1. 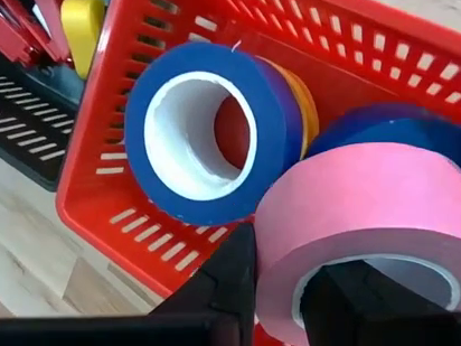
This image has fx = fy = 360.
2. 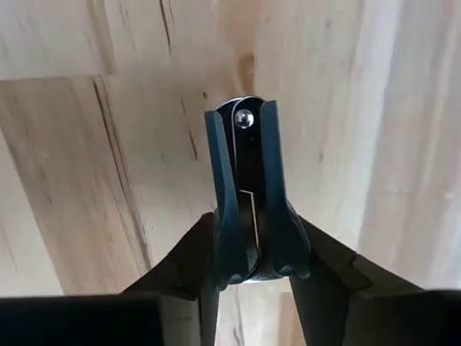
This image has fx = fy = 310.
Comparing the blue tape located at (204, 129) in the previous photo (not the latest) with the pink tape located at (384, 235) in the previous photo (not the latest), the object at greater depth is the blue tape.
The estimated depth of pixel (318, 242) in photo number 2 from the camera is 8 cm.
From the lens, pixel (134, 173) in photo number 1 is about 14 cm away.
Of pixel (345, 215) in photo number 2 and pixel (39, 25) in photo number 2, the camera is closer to pixel (39, 25) in photo number 2.
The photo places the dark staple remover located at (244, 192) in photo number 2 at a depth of 10 cm.
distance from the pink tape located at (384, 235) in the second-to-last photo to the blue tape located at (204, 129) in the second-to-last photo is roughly 10 cm
